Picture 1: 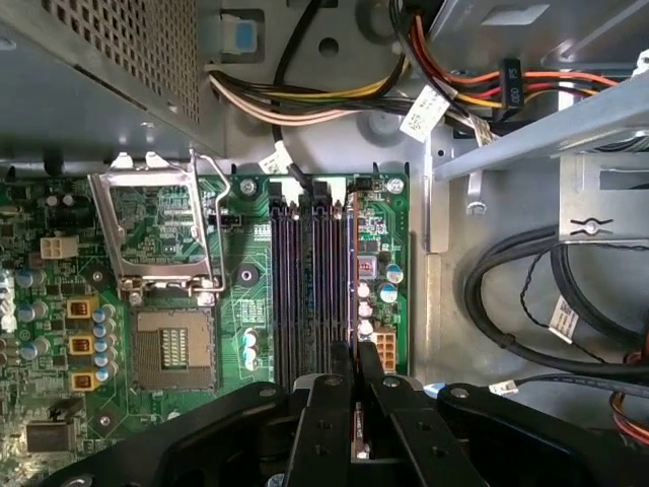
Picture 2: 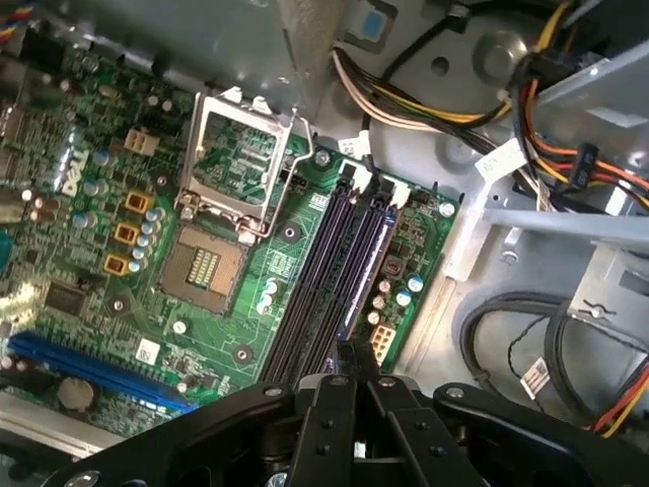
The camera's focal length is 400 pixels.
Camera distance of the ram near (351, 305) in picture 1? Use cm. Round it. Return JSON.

{"answer_cm": 19}

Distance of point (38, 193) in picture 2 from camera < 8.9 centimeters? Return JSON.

{"answer": false}

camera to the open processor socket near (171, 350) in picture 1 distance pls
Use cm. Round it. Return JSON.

{"answer_cm": 20}

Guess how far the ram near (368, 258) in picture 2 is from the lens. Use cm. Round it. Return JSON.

{"answer_cm": 21}

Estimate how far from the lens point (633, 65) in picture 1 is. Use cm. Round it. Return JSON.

{"answer_cm": 18}

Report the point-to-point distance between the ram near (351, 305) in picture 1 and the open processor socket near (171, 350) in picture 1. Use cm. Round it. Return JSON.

{"answer_cm": 9}

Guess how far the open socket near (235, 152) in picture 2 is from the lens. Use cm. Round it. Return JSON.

{"answer_cm": 21}

